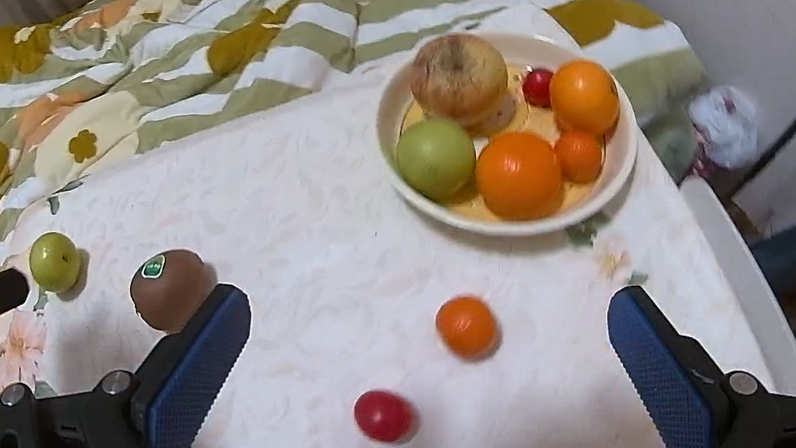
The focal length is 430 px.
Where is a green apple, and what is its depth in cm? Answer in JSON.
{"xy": [436, 149], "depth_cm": 27.2}
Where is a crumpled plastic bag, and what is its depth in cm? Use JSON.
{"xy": [723, 126], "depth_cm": 65.2}
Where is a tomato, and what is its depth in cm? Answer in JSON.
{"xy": [383, 416], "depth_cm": 20.4}
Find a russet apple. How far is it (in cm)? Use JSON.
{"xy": [458, 77], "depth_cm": 29.7}
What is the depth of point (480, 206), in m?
0.297
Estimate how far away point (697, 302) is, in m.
0.238
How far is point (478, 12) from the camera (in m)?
0.725
